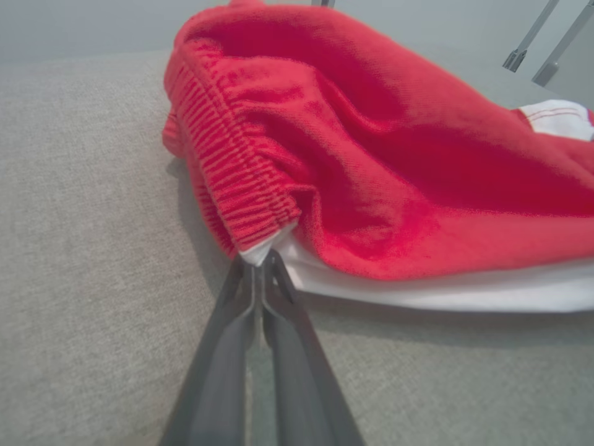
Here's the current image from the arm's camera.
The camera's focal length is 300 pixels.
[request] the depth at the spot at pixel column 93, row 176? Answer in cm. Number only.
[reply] 14.5
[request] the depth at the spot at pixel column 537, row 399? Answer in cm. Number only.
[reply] 13.9
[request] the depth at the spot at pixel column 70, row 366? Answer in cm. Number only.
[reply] 9.0
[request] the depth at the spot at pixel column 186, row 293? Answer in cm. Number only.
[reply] 11.8
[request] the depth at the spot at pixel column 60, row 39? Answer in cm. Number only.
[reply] 45.1
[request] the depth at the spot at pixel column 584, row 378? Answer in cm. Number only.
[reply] 15.5
